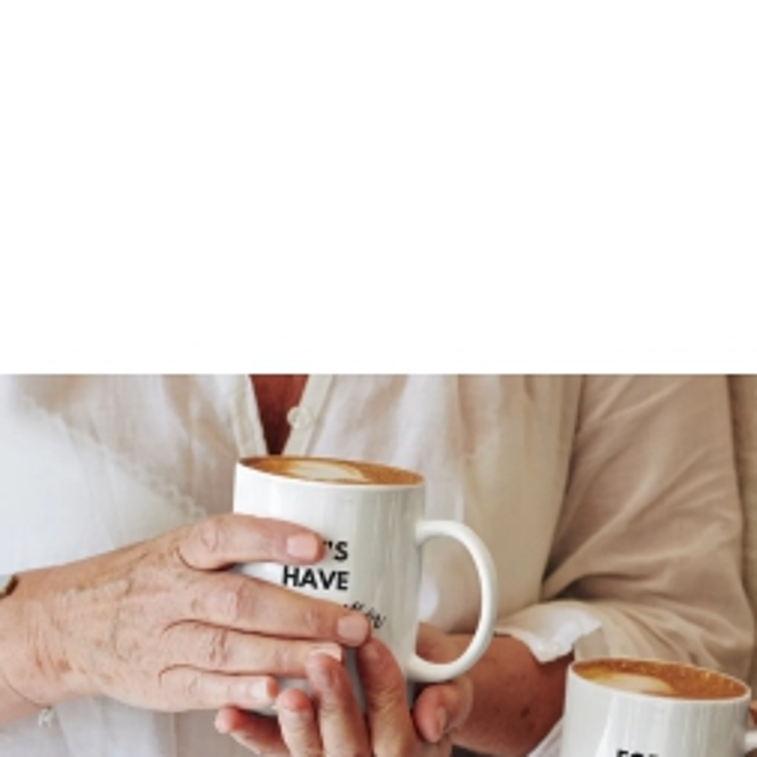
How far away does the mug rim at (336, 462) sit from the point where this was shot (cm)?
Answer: 102.3cm
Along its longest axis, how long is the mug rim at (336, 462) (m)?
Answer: 0.082m
